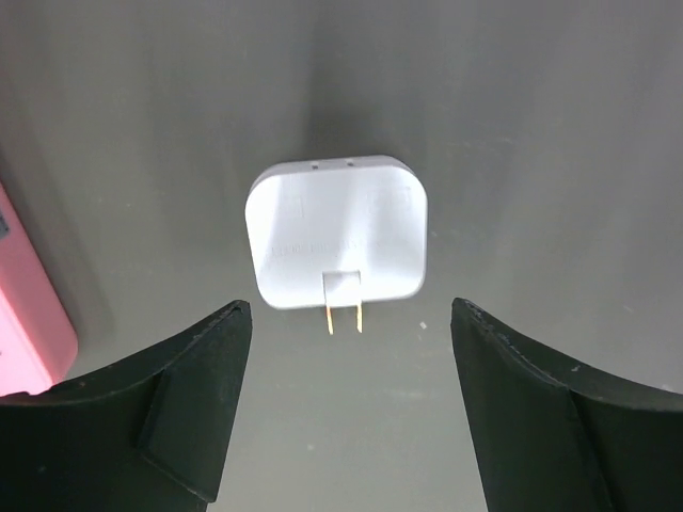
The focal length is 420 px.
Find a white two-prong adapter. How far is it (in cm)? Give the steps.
Location: (337, 226)
Endpoints: (252, 252), (426, 239)
Size in pixels = √((426 − 252)² + (252 − 239)²) = 174 px
Physical size ≈ 6.4 cm
Depth = focal length × physical size / size in pixels = 420 × 6.4 / 174 = 15.4 cm
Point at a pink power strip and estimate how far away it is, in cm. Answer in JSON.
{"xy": [38, 347], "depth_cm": 14.9}
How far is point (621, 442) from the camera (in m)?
0.053
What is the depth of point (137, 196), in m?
0.155
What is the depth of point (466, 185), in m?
0.164
